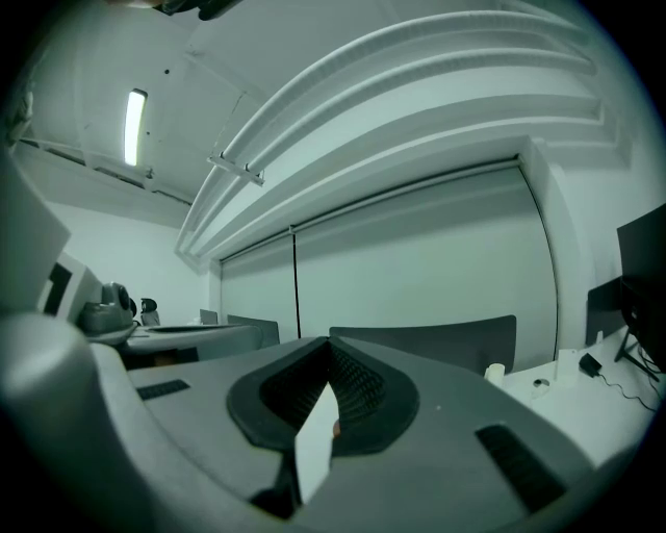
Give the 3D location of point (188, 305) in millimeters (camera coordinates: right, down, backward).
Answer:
(-2556, 798, -2183)

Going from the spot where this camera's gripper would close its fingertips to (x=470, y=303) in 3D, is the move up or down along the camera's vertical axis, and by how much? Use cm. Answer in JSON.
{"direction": "down", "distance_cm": 16.6}

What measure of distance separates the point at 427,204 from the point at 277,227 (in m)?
1.235

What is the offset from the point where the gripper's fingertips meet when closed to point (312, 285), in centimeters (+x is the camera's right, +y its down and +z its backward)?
(-13.9, 14.0, -110.9)

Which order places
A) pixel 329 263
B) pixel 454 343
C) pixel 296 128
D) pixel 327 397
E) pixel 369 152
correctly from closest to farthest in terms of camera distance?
1. pixel 454 343
2. pixel 327 397
3. pixel 296 128
4. pixel 369 152
5. pixel 329 263

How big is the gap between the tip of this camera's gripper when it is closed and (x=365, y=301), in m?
0.909

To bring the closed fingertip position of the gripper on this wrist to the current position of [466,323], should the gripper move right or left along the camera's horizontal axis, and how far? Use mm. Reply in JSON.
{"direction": "right", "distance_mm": 516}

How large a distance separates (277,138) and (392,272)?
41.69 inches

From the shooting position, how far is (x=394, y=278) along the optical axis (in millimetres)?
882

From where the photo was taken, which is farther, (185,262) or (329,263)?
(185,262)

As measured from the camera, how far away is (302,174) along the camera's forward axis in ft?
3.442

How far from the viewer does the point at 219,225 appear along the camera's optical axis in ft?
5.803

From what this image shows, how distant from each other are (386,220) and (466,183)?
1.798 feet

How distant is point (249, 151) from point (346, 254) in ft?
6.052

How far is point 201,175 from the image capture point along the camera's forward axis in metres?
2.124

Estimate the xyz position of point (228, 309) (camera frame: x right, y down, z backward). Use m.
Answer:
(-1.522, 0.720, -2.024)

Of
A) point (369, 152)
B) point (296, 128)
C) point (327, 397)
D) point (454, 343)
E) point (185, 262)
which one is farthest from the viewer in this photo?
point (185, 262)

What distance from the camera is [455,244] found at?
0.717 meters

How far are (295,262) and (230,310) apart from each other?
4.825 feet

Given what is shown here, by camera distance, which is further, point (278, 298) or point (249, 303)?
point (249, 303)

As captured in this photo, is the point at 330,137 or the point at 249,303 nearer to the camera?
the point at 330,137

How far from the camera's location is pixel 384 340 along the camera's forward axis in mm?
608

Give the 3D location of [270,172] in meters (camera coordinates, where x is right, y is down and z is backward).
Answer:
(-0.544, -0.792, -1.233)

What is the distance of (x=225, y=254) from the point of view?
205.8cm

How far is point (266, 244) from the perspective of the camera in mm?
1637

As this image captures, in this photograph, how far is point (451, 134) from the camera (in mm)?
569

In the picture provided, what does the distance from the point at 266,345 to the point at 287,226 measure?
1010 millimetres
